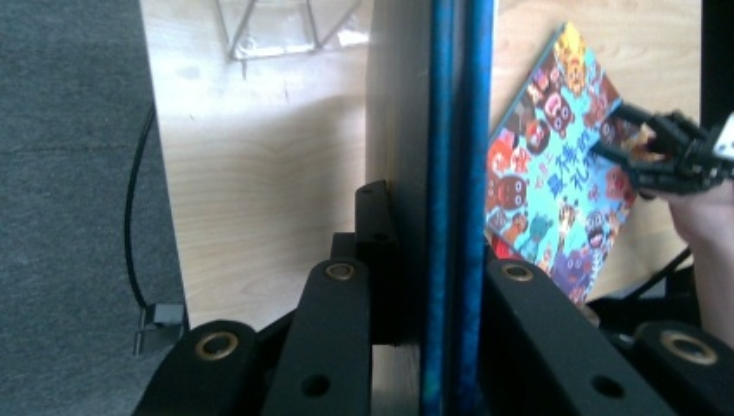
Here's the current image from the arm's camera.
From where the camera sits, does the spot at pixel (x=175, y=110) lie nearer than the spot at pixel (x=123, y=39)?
Yes.

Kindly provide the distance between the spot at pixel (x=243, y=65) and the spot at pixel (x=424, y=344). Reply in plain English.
Around 32 cm, point to point.

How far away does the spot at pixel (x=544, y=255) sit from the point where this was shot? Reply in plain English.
It's roughly 46 cm from the lens.

